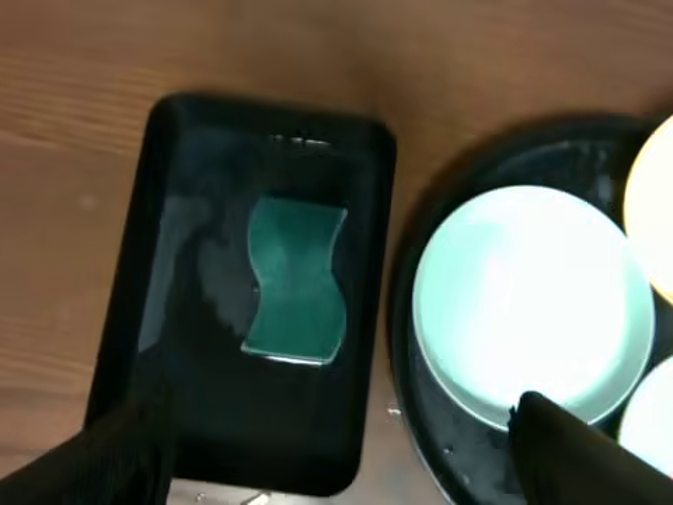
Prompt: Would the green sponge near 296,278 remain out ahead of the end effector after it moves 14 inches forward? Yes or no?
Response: no

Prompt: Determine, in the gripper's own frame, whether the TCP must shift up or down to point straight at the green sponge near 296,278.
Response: down

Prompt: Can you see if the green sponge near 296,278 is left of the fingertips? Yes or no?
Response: yes

